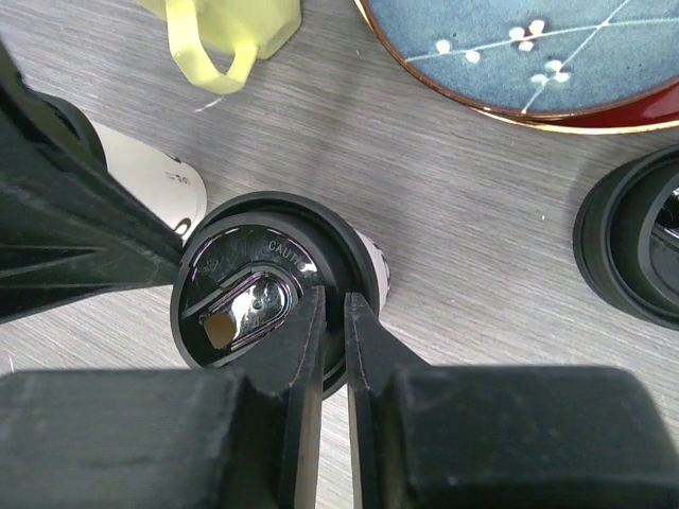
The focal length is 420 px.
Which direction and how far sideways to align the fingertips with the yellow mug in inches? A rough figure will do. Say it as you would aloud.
Left: two inches.

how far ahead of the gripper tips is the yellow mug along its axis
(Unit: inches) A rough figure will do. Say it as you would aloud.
Six inches.

